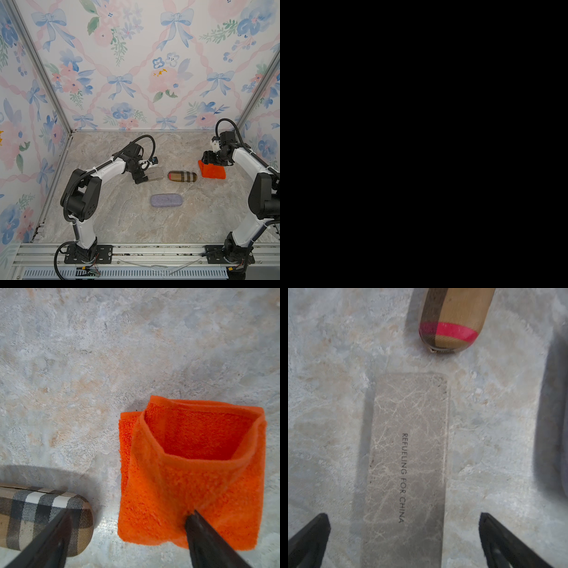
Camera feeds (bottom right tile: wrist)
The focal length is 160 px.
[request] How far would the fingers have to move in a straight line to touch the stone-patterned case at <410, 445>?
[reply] about 0.052 m
